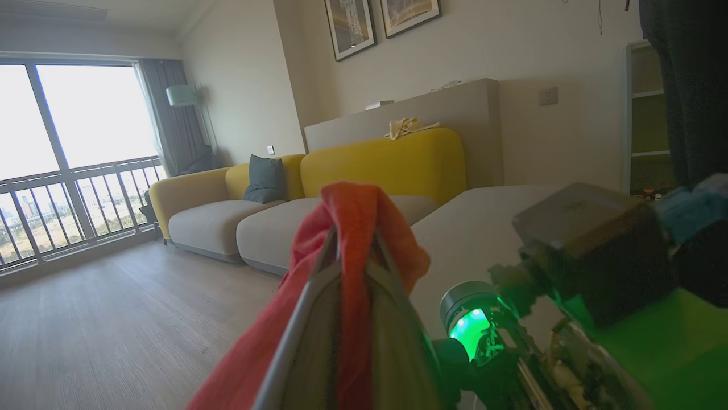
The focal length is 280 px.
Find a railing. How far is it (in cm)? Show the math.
Location: (69, 206)
Endpoints: (73, 168), (86, 244)
Apparent span = sqrt((86 - 73)**2 + (244 - 168)**2) = 77 px
Physical span ~ 73.0 cm
Distance from the camera = focal length * physical span / apparent span = 280 * 73.0 / 77 = 265.5 cm
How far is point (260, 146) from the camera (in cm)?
249.8
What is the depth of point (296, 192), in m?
1.894
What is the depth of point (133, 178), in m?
2.838
